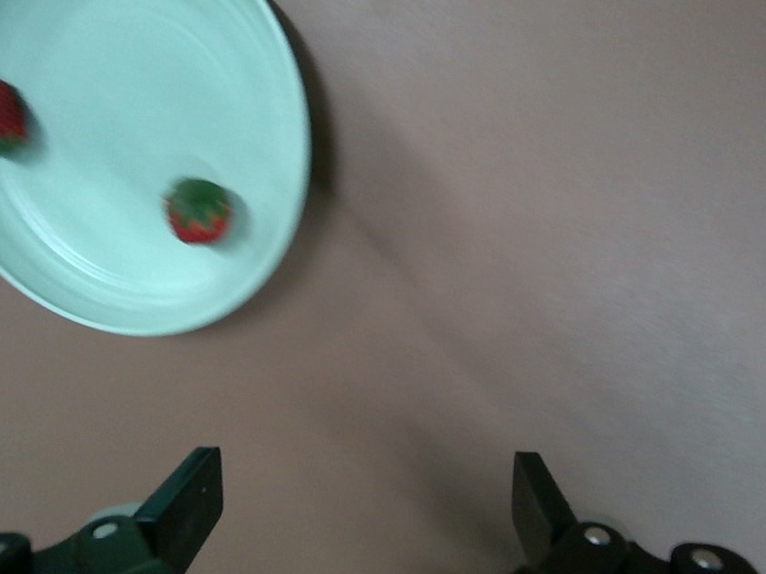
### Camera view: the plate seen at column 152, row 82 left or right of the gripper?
Looks like left.

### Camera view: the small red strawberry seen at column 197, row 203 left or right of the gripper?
Looks like left.

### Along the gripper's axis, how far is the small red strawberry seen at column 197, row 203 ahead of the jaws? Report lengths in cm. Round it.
The small red strawberry seen at column 197, row 203: 8 cm.

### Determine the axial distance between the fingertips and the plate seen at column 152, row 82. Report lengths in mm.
Roughly 93 mm ahead of the tips.

